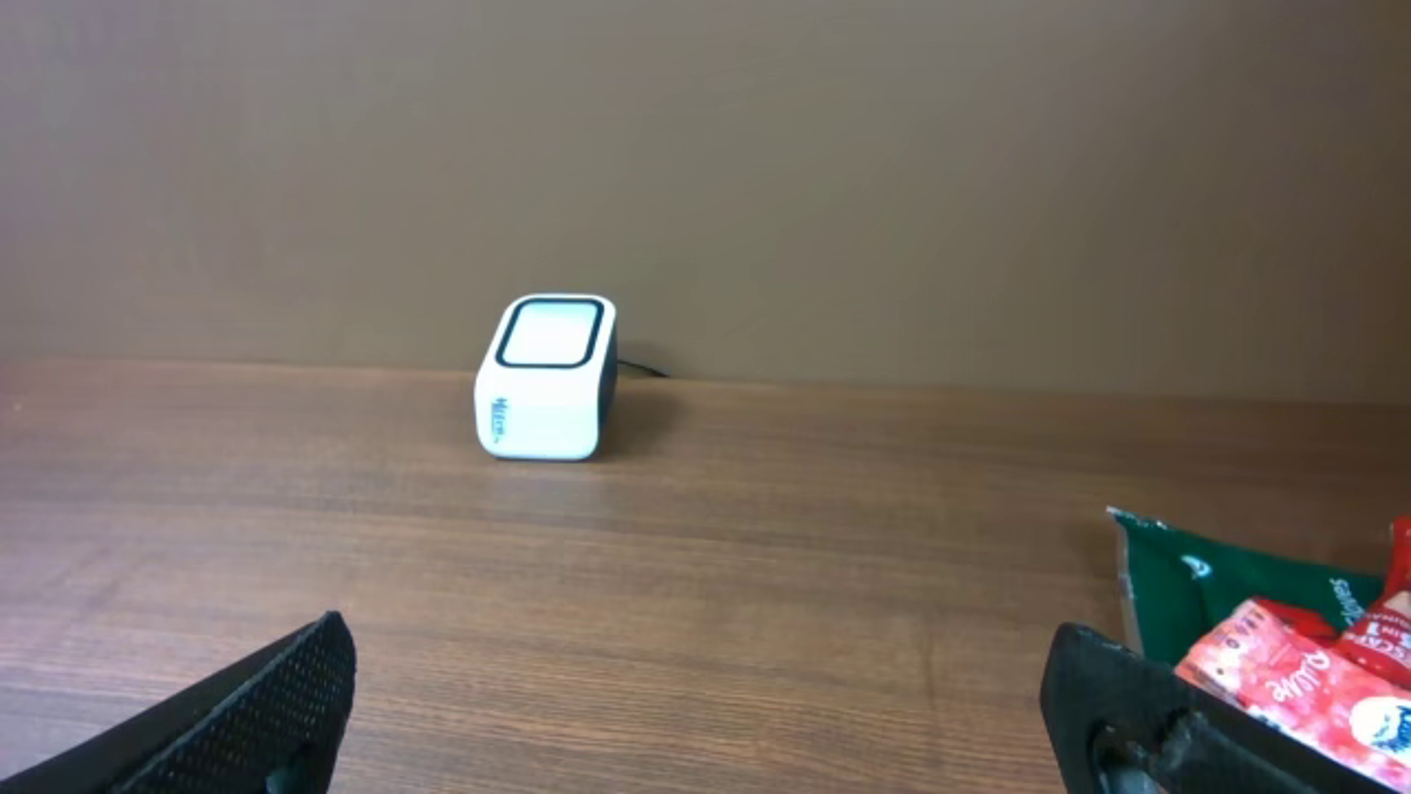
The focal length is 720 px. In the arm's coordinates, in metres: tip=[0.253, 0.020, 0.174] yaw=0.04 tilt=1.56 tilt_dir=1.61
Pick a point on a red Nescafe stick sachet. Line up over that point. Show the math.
Red Nescafe stick sachet: at (1374, 642)
Where the gripper would land: below the picture
Error right in the picture ≈ 0.297 m
Error up in the picture ≈ 0.170 m
Picture right, in the arm's axes = (cos(yaw), sin(yaw)) = (cos(0.04), sin(0.04)) = (0.999, 0.040)
Picture up, in the arm's axes = (-sin(yaw), cos(yaw)) = (-0.040, 0.999)
Move = error right × picture right + error up × picture up = 0.297 × (0.999, 0.040) + 0.170 × (-0.040, 0.999) = (0.290, 0.182) m
Goal = tip + move = (0.253, 0.020) + (0.290, 0.182) = (0.543, 0.202) m
Length of the move = √(0.290² + 0.182²) = 0.342 m
Lined up before the move (within 0.02 m)? 0.342 ≥ 0.02, so no
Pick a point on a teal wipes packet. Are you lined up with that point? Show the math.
Teal wipes packet: at (1187, 576)
Where the gripper would land: below the picture
Error right in the picture ≈ 0.254 m
Error up in the picture ≈ 0.229 m
Picture right, in the arm's axes = (cos(yaw), sin(yaw)) = (cos(0.04), sin(0.04)) = (0.999, 0.040)
Picture up, in the arm's axes = (-sin(yaw), cos(yaw)) = (-0.040, 0.999)
Move = error right × picture right + error up × picture up = 0.254 × (0.999, 0.040) + 0.229 × (-0.040, 0.999) = (0.245, 0.239) m
Goal = tip + move = (0.253, 0.020) + (0.245, 0.239) = (0.498, 0.259) m
Length of the move = √(0.245² + 0.239²) = 0.342 m
Lined up (within 0.02 m)? 0.342 ≥ 0.02, so no
